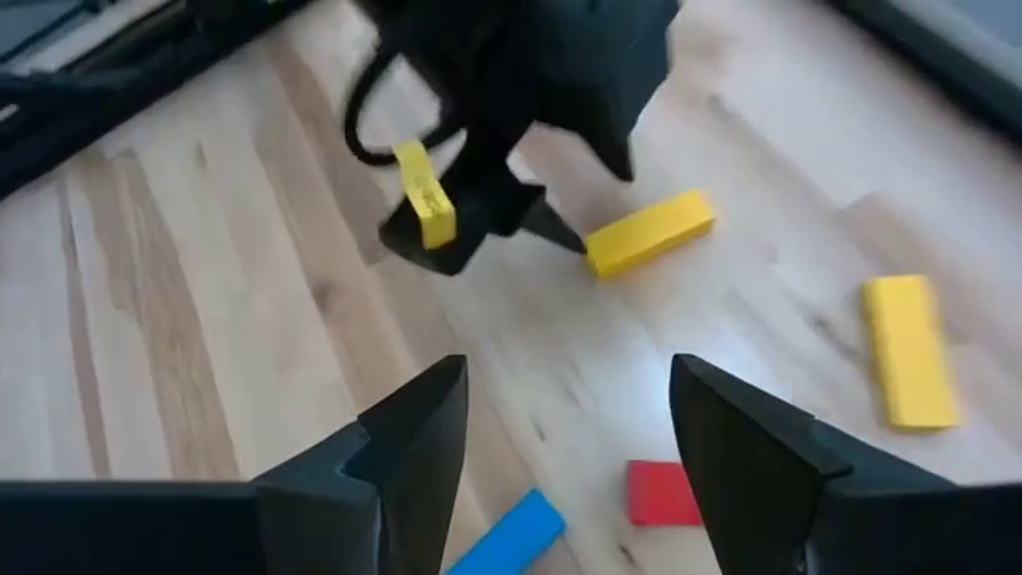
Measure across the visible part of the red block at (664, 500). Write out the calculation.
Physical span ~ 3.1 cm
Edges: (664, 460), (664, 526)
Apparent span = 526 - 460 = 66 px
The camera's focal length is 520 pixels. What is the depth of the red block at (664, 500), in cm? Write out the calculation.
Depth = focal length * physical span / apparent span = 520 * 3.1 / 66 = 24.4 cm
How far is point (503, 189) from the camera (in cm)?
23.4
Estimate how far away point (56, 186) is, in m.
0.475
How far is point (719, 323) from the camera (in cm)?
29.4
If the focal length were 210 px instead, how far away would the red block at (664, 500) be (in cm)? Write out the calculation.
Depth = focal length * physical span / apparent span = 210 * 3.1 / 66 = 9.9 cm
